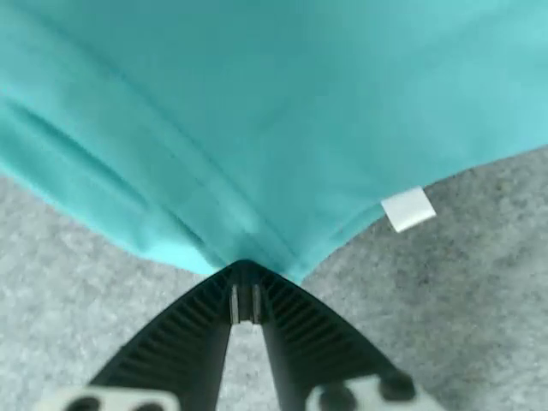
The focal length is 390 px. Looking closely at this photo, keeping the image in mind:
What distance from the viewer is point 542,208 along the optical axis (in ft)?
0.503

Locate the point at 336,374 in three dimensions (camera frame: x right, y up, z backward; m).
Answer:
(0.014, -0.036, -0.083)

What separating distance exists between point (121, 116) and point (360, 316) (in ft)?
0.418

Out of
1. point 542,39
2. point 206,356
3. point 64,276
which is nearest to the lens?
point 206,356

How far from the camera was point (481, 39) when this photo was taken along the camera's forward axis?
0.118m

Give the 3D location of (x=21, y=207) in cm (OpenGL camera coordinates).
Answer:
(-9.3, 0.0, -14.4)

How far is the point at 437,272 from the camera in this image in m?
0.164

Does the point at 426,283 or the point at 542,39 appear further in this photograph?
the point at 426,283

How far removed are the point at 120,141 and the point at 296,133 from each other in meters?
0.057

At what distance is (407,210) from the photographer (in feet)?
0.440

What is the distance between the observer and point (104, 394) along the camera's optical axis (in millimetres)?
74

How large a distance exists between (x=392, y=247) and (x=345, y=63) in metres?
0.077

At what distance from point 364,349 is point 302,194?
0.198 feet

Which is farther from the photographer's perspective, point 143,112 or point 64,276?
point 64,276

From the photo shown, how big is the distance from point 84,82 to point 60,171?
3.1 cm

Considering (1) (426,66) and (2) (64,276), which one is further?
(2) (64,276)

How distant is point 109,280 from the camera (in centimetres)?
15.9

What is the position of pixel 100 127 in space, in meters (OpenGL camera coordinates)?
(-0.055, 0.025, -0.123)

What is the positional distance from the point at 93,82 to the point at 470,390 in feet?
0.717

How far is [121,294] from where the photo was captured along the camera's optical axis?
16.2 cm

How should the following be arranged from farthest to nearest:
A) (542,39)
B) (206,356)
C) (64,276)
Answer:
1. (64,276)
2. (542,39)
3. (206,356)

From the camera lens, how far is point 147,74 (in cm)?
12.1

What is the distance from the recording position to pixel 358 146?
0.423 feet
